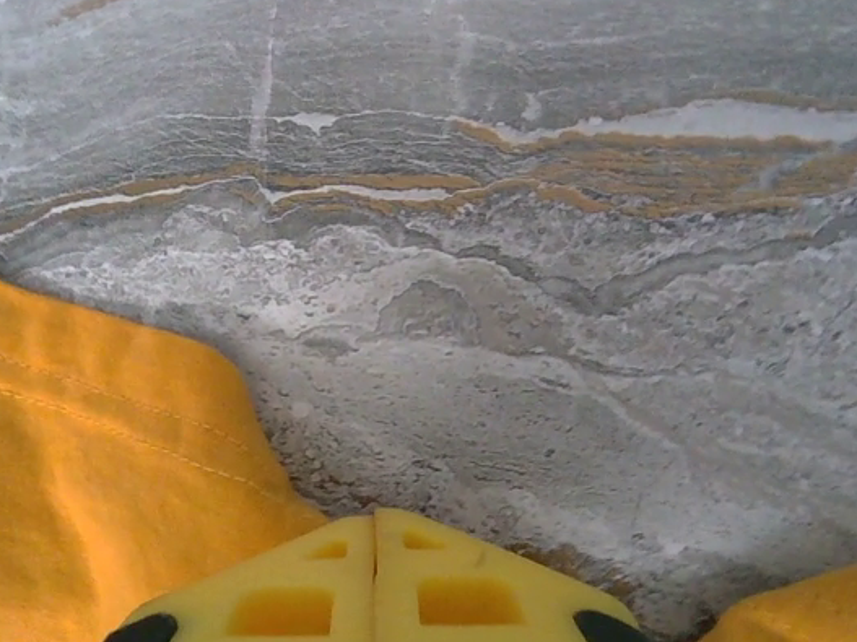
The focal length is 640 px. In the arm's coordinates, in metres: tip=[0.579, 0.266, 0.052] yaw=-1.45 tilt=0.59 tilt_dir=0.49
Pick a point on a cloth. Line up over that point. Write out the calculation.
Cloth: pixel (60, 462)
Spot straight below the gripper: (406, 509)
Error right in the picture ~ -0.061 m
Error up in the picture ~ 0.009 m
Picture right, in the arm's axes = (cos(yaw), sin(yaw)) = (cos(-1.45), sin(-1.45)) = (0.121, -0.993)
Picture up, in the arm's axes = (-sin(yaw), cos(yaw)) = (0.993, 0.121)
Move = error right * picture right + error up * picture up = -0.061 * (0.121, -0.993) + 0.009 * (0.993, 0.121) = (0.002, 0.062) m
Goal = tip + move = (0.579, 0.266) + (0.002, 0.062) = (0.581, 0.328) m
Length of the move = sqrt(0.002**2 + 0.062**2) = 0.062 m
Lined up already (within 0.02 m)? 0.062 >= 0.02, so no
